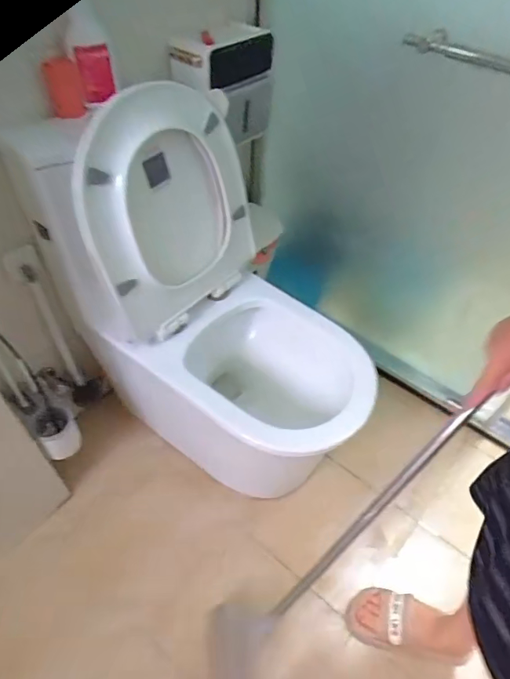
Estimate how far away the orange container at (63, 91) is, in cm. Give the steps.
Opposite edges: (55, 57), (73, 118)
True span ≈ 10.6 cm
Span in the image = √((73 − 55)² + (118 − 57)²) = 64 px
Focal length ≈ 450 px
Distance from the camera = focal length × true span / span in the image = 450 × 10.6 / 64 = 74.5 cm
